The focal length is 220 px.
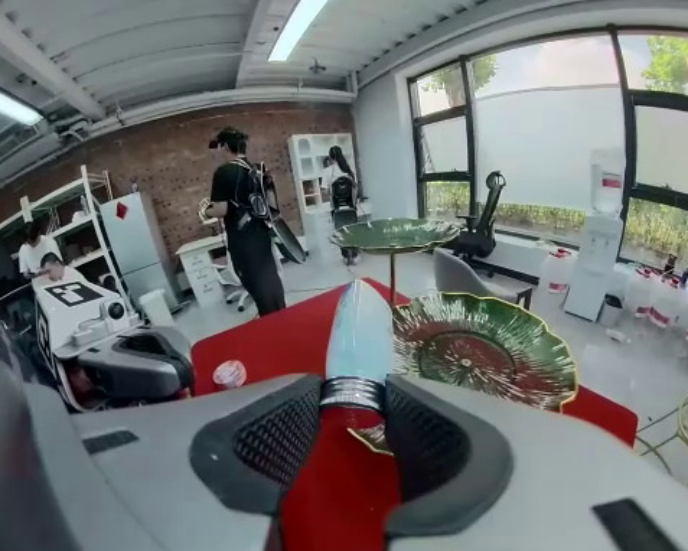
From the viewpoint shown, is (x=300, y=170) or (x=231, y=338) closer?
(x=231, y=338)

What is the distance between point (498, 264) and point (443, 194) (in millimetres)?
1341

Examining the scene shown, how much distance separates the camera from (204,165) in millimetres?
2649

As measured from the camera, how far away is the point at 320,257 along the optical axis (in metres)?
3.361

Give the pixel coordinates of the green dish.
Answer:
(486, 348)

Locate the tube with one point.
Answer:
(354, 335)

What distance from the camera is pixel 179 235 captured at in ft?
9.075

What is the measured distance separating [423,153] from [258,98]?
2555 mm

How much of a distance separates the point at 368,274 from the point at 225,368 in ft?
7.851

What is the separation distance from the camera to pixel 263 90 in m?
2.376

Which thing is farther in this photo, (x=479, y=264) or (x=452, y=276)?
(x=479, y=264)

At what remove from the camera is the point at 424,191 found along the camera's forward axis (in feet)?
10.417

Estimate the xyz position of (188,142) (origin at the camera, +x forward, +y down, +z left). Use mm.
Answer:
(2436, -1849, 2206)

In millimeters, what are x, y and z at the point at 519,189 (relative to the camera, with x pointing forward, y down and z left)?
(1950, -976, -1982)

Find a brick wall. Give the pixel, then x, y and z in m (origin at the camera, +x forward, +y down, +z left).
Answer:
[181, 168], at (2.504, -1.485, 2.298)

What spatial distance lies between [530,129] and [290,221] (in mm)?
3503

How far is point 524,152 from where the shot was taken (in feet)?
5.724

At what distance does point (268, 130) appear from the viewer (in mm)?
2921

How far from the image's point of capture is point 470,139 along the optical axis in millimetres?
2165

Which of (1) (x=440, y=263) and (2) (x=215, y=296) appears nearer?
(1) (x=440, y=263)
